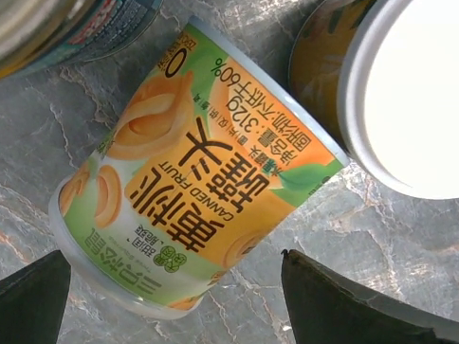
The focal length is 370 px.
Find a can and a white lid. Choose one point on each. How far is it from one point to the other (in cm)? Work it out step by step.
Can: pixel (211, 154), depth ≈ 10.5 cm
White lid: pixel (418, 118), depth ≈ 9.7 cm
Difference in the image plane ≈ 5.5 cm
Depth difference = 10.5 - 9.7 = 0.8 cm
Straight-line distance = √(difference in the image plane² + depth difference²) = √(5.5² + 0.8²) = 5.6 cm
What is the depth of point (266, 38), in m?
0.157
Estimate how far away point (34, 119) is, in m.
0.175
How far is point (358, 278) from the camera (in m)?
0.209
